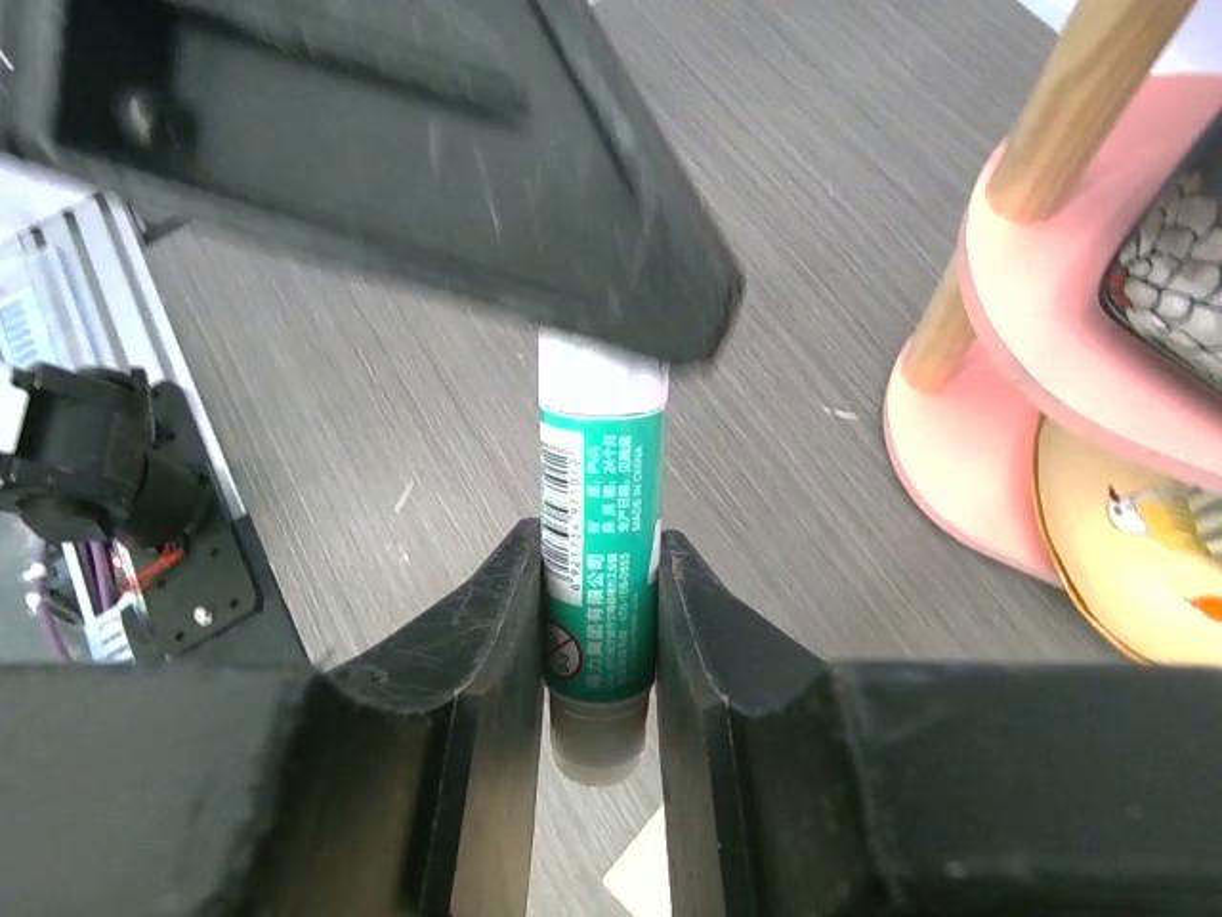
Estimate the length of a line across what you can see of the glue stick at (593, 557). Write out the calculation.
Real size ≈ 1.8 cm
Endpoints: (543, 557), (657, 557)
Size in pixels = 657 - 543 = 114 px
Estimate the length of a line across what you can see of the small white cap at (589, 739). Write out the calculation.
Real size ≈ 1.5 cm
Endpoints: (552, 739), (644, 739)
Size in pixels = 644 - 552 = 92 px
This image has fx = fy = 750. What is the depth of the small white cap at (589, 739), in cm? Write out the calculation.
Distance from the camera = focal length × real size / size in pixels = 750 × 1.5 / 92 = 12.2 cm
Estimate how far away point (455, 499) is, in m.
0.495
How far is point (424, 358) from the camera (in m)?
0.536
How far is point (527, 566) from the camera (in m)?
0.120
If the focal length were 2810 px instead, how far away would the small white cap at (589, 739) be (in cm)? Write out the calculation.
Distance from the camera = focal length × real size / size in pixels = 2810 × 1.5 / 92 = 45.8 cm
